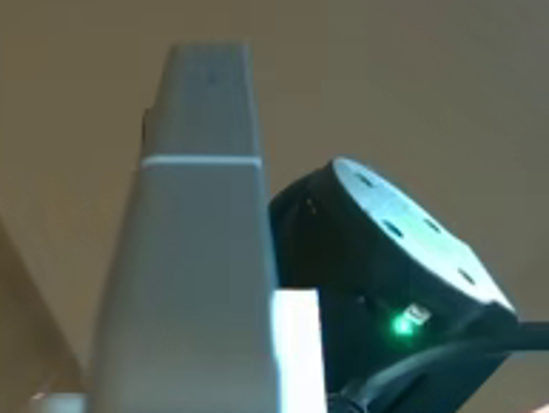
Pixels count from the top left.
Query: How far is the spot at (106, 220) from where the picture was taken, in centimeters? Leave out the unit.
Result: 94.7
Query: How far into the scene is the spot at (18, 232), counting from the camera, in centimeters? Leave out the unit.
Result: 95.1
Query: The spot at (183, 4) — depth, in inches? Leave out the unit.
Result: 36.3
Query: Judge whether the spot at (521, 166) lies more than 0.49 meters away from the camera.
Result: Yes
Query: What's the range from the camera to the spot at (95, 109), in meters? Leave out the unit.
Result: 0.935
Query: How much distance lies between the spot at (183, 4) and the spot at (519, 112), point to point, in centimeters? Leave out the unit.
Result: 34.2
